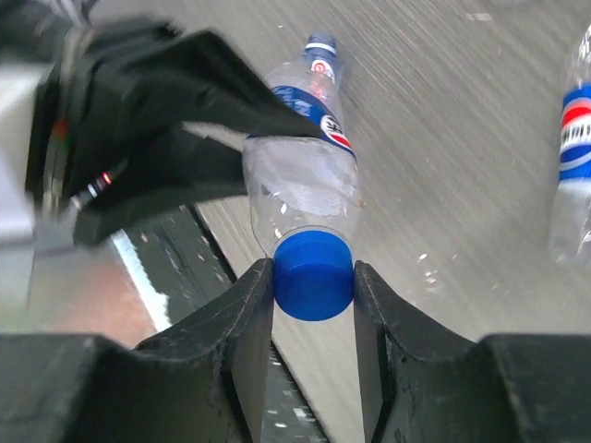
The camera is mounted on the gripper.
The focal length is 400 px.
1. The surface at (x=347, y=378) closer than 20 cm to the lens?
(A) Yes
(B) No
(B) No
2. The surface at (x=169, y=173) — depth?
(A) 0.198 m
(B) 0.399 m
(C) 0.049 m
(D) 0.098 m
(A) 0.198 m
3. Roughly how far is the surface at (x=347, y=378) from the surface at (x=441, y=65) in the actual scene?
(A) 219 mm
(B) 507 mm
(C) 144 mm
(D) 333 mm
(D) 333 mm
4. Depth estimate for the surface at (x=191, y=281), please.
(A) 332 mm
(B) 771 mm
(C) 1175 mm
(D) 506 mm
(D) 506 mm
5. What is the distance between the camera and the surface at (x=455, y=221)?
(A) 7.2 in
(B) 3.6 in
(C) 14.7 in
(C) 14.7 in
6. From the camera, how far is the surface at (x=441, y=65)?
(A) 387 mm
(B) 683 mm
(A) 387 mm
